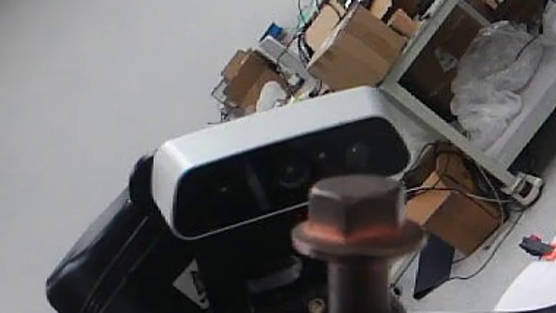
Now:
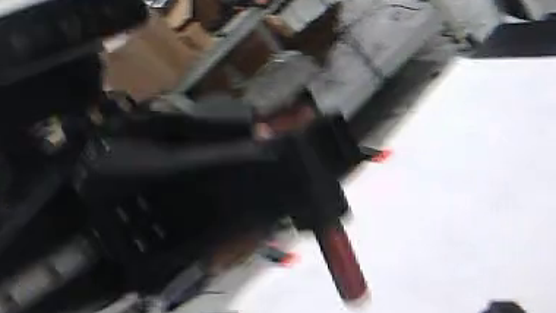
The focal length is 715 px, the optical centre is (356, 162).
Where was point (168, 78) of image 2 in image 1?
[382, 68]
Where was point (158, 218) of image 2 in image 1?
hidden
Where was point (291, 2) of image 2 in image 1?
out of view
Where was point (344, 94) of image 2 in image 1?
out of view
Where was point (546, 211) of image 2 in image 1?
out of view
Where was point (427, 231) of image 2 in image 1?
out of view
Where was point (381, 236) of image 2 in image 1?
out of view
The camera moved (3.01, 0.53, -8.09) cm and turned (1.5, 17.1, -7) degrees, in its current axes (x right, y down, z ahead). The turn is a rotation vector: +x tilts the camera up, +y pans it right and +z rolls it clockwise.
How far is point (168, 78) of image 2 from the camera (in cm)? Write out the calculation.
In image 1: (382, 68)
Lens distortion: small
Corrected for the turn = (382, 68) rotated by (-1.5, -17.1, 7) degrees = (176, 75)
Parallax in x = 176 − 168 = 8 px, too small to triangulate
Depth ≈ 223.3 cm
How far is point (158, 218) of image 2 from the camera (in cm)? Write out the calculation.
In image 1: hidden, so can't triangulate
Depth ≈ 24.1 cm
